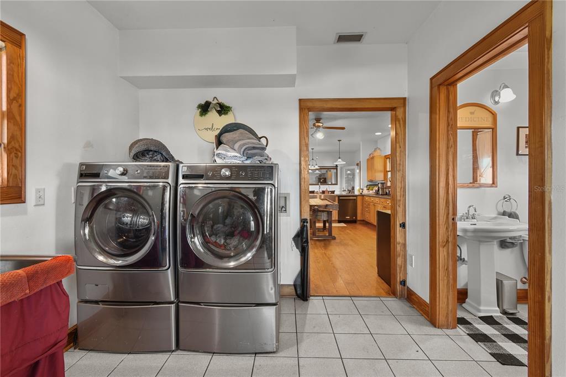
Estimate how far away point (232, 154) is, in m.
1.907
